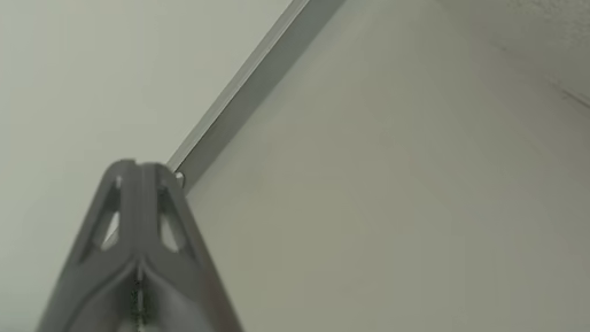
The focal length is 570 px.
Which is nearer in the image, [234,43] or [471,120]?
[471,120]

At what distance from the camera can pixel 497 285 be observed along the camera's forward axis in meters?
0.541

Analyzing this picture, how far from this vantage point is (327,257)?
2.176 feet

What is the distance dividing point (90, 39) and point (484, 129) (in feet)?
1.410

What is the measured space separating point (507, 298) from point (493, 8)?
0.282 m

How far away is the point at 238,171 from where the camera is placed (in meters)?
0.817

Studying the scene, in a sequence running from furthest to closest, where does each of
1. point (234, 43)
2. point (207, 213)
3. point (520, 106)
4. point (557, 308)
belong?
1. point (207, 213)
2. point (234, 43)
3. point (520, 106)
4. point (557, 308)

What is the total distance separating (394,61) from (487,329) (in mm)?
304

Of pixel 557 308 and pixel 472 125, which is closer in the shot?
pixel 557 308

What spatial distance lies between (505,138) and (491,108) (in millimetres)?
35

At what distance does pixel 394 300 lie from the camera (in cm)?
59.7

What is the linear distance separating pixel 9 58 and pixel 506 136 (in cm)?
52.8

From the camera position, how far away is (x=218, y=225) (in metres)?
0.806

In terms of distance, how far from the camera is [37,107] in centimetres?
66.6

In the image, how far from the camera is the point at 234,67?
75.7cm

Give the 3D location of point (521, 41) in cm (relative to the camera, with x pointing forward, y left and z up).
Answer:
(35.9, -12.2, 7.0)

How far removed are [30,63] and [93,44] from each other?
82 millimetres

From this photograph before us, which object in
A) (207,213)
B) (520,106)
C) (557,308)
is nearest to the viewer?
(557,308)

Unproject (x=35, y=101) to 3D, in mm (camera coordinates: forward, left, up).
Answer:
(659, 322, 80)

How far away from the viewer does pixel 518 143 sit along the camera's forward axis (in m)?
0.573

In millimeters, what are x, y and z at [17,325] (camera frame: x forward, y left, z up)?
(889, 460, -279)

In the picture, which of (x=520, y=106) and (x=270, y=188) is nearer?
(x=520, y=106)

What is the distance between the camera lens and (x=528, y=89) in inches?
22.95
